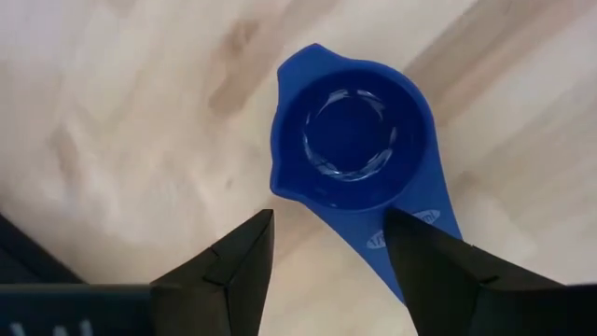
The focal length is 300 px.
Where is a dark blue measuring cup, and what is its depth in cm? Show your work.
Location: (355, 152)
Endpoints: (279, 84), (461, 237)
Size in the image = sqrt((461 - 279)**2 + (237 - 84)**2) = 238 px
Actual size ~ 8.7 cm
Distance = focal length * actual size / size in the image = 300 * 8.7 / 238 = 11.0 cm
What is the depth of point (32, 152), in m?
0.143
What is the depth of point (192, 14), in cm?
11.5
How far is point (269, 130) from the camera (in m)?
0.125
